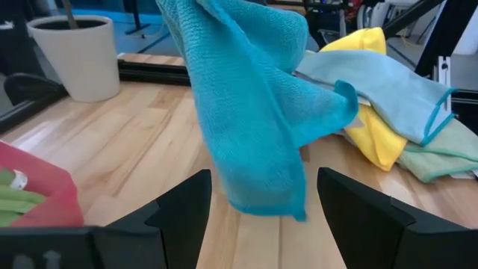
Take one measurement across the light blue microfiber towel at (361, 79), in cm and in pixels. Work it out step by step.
True size ≈ 24.4 cm
Edge pixels: (312, 55), (447, 122)
Apparent size = √((447 - 312)² + (122 - 55)²) = 151 px
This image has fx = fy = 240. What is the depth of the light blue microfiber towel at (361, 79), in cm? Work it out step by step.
Distance from the camera = focal length · true size / apparent size = 240 · 24.4 / 151 = 38.8 cm
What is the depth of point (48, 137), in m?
0.384
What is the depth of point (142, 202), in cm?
28.8
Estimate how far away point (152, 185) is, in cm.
31.0
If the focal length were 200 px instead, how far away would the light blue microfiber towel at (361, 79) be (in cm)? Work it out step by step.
Distance from the camera = focal length · true size / apparent size = 200 · 24.4 / 151 = 32.3 cm
